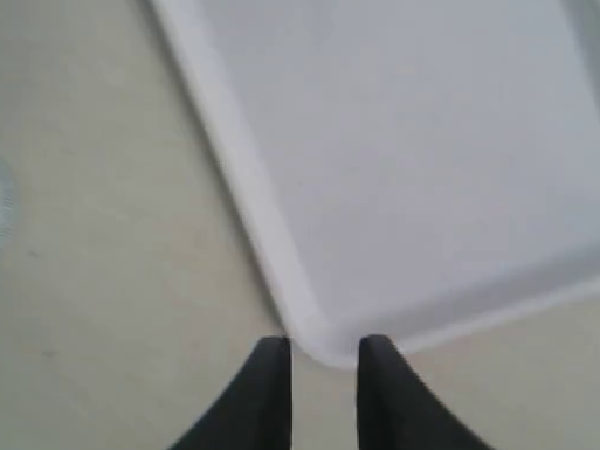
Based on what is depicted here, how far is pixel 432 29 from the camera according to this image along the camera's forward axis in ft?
0.911

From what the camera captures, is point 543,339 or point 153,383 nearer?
point 543,339

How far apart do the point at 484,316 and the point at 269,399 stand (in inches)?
8.67

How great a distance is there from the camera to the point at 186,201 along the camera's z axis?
0.983 ft

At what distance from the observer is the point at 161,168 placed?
299mm

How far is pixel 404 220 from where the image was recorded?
0.946ft

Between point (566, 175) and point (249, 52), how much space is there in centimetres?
16.7

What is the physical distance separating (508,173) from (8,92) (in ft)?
0.839

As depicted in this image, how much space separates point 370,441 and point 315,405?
0.678 ft

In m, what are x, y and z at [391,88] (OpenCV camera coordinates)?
(0.045, -0.067, 0.282)

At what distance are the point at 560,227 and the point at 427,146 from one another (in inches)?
3.00

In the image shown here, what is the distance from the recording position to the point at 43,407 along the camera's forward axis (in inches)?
12.51

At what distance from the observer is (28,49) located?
0.982 ft

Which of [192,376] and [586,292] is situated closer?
[586,292]

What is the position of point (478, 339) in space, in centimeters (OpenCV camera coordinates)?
(9.1, 5.8, 29.0)

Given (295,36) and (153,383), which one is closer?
(295,36)

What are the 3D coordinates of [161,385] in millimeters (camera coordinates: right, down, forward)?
(-73, 85, 310)

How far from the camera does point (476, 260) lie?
0.286m

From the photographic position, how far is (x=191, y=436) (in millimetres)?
81

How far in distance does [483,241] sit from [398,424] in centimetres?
21.8

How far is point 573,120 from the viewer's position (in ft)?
0.903
